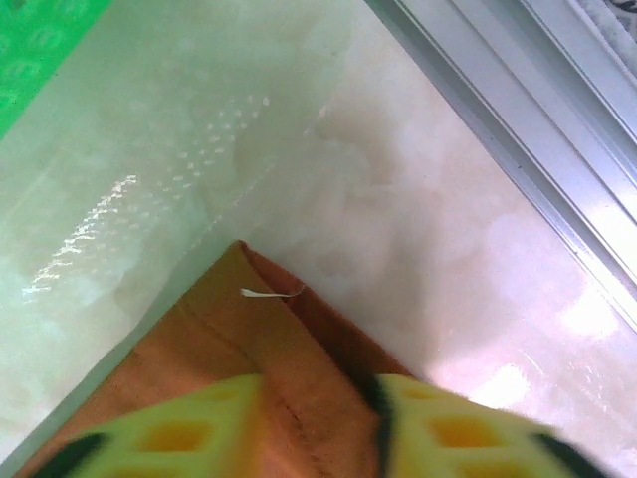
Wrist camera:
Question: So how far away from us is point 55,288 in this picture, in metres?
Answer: The depth is 0.099 metres.

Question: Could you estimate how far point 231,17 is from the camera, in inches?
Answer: Roughly 3.3 inches.

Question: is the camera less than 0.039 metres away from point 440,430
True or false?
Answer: false

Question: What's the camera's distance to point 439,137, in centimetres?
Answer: Estimated at 8.9 centimetres.

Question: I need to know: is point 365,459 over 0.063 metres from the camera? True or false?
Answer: true

